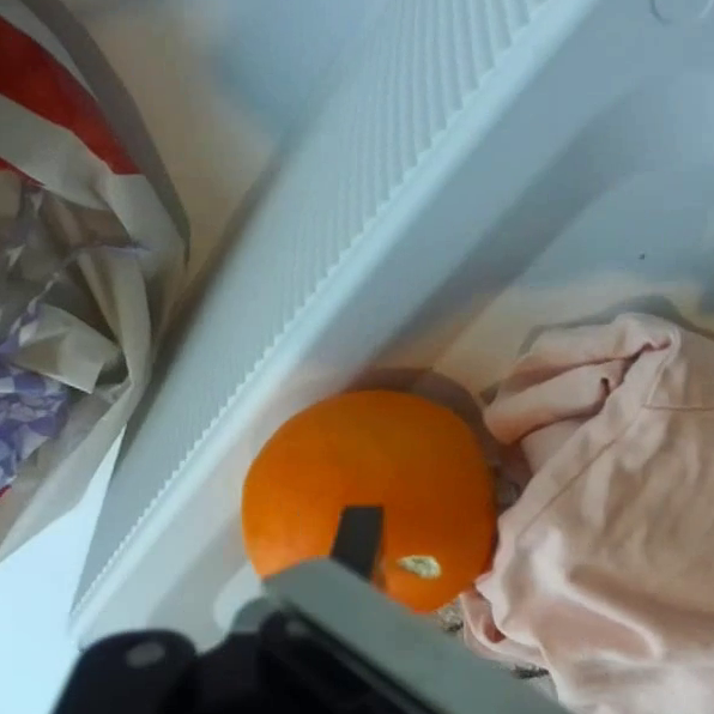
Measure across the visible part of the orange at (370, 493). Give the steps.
True size ≈ 7.0 cm
Edges: (250, 466), (493, 521)
Apparent size = √((493 - 250)² + (521 - 466)²) = 249 px
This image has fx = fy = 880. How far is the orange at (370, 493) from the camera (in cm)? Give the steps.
Distance from the camera = focal length × true size / apparent size = 880 × 7.0 / 249 = 24.7 cm
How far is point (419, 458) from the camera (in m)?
0.240
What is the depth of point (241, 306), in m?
0.320
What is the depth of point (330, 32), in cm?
35.5
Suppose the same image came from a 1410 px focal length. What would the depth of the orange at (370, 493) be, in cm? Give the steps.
Distance from the camera = focal length × true size / apparent size = 1410 × 7.0 / 249 = 39.6 cm
